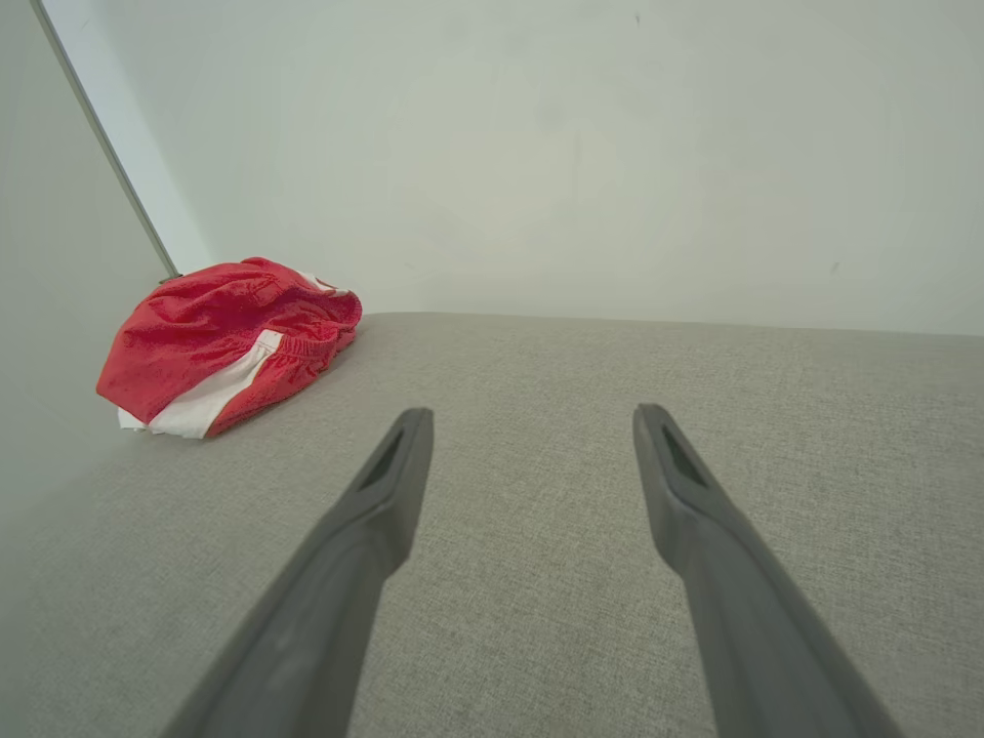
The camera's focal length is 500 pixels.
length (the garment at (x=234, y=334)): 0.209 m.
